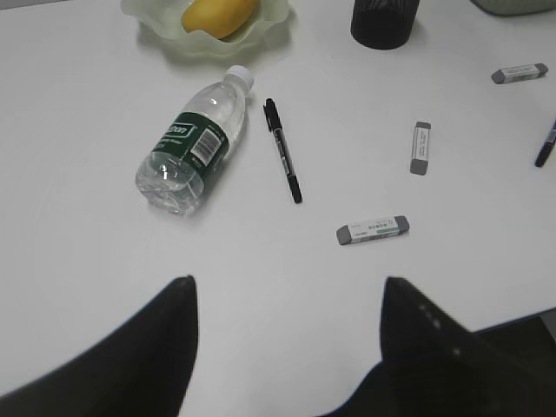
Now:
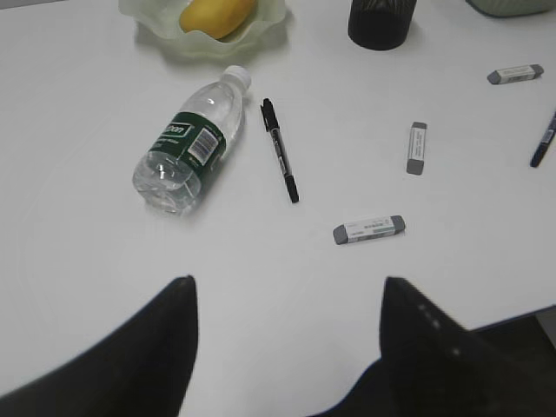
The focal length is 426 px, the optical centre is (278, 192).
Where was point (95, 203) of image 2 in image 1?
[97, 204]
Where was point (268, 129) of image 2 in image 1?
[270, 130]
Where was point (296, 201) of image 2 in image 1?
[299, 201]
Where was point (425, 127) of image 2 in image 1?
[428, 127]
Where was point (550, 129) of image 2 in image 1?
[554, 129]
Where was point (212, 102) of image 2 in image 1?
[215, 102]
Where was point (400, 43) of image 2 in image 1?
[403, 42]
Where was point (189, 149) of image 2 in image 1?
[192, 150]
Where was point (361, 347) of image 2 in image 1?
[363, 349]
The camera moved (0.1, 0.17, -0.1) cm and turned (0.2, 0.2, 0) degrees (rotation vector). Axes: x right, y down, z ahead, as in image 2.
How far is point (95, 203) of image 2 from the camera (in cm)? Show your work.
In image 1: (97, 204)
Lens distortion: small
Corrected for the turn = (97, 204) rotated by (-0.2, -0.2, 0) degrees = (95, 206)
Shift in y = 206 - 203 = 3 px, too small to triangulate
Estimated depth ≈ 41.1 cm
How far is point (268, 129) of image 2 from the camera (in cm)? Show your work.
In image 1: (270, 130)
Lens distortion: small
Corrected for the turn = (270, 130) rotated by (-0.2, -0.2, 0) degrees = (269, 132)
Shift in y = 132 - 129 = 3 px, too small to triangulate
Estimated depth ≈ 46.8 cm
